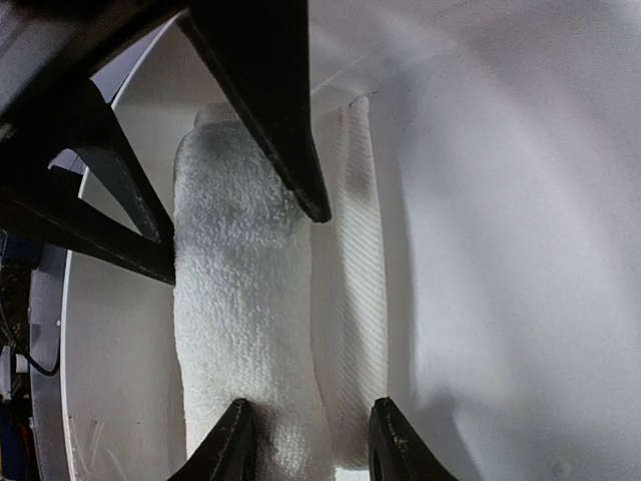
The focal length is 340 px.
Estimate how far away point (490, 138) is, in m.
0.107
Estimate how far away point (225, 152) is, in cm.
10.8
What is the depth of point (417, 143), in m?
0.125
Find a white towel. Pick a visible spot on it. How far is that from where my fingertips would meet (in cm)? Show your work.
Where the fingertips would meet: at (312, 415), depth: about 9.4 cm
White towel: at (243, 256), depth: about 10.0 cm
Forward = object depth - fingertip depth = 10.0 - 9.4 = 0.6 cm
Right of the fingertips: about -2.0 cm
Down from the fingertips: about -4.8 cm
Total distance = sqrt(forward^2 + right^2 + down^2) = sqrt(0.6^2 + (-2.0)^2 + (-4.8)^2) = 5.2 cm
